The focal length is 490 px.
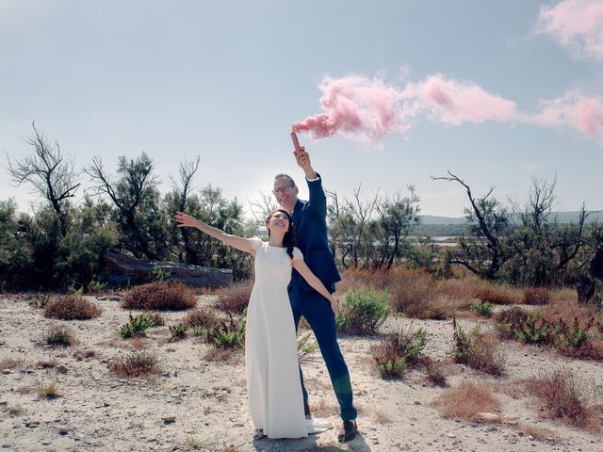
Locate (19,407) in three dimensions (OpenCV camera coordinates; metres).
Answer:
(-2.63, 1.69, 4.55)

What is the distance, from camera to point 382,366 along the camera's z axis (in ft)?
19.4

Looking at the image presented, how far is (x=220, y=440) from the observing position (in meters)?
4.09

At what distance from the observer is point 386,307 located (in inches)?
342

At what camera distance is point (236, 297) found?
418 inches

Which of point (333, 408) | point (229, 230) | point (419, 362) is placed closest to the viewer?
point (333, 408)

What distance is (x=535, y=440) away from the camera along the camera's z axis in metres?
4.10

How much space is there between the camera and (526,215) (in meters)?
22.9

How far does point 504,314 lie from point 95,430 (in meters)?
7.59

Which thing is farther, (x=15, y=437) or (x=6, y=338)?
(x=6, y=338)

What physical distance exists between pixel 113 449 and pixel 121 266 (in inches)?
473

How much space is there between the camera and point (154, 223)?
761 inches

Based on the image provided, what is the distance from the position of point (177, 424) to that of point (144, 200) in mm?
16742

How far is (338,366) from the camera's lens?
399 centimetres

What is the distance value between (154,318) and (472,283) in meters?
9.66

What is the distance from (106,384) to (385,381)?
3.20 meters

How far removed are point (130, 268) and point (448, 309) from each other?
9.63 m

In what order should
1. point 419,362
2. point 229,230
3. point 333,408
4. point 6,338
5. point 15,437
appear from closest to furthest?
point 15,437, point 333,408, point 419,362, point 6,338, point 229,230

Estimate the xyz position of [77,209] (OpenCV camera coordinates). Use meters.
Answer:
(-7.95, -0.59, 17.33)

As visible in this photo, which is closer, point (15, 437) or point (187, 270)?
point (15, 437)

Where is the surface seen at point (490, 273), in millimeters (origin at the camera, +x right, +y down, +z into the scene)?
(7670, 1932, 19797)

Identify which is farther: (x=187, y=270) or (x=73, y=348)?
(x=187, y=270)

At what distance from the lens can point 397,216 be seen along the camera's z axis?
74.9 ft
